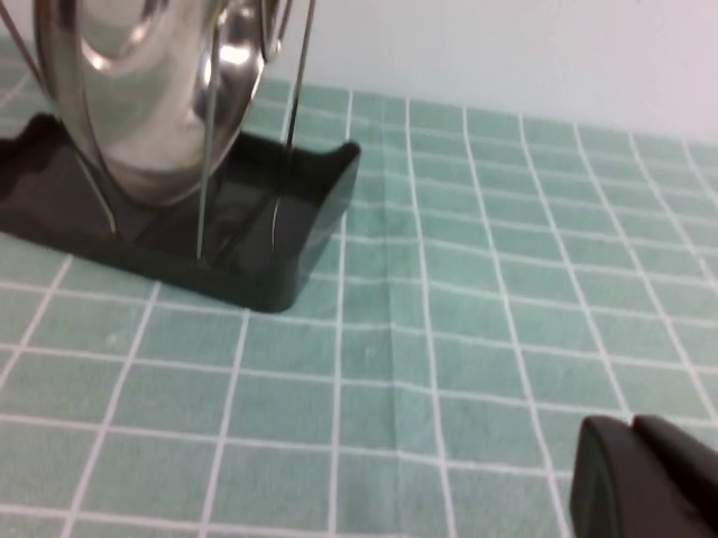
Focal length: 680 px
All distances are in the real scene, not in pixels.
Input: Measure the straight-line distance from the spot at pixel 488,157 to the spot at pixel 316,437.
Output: About 31.1 centimetres.
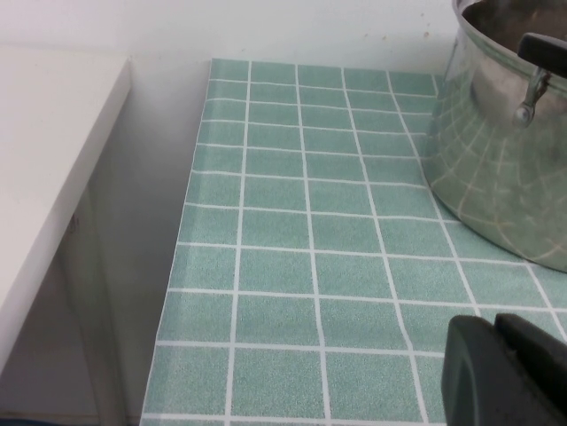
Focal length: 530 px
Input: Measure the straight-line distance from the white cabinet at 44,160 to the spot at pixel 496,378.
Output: About 40.2 centimetres.
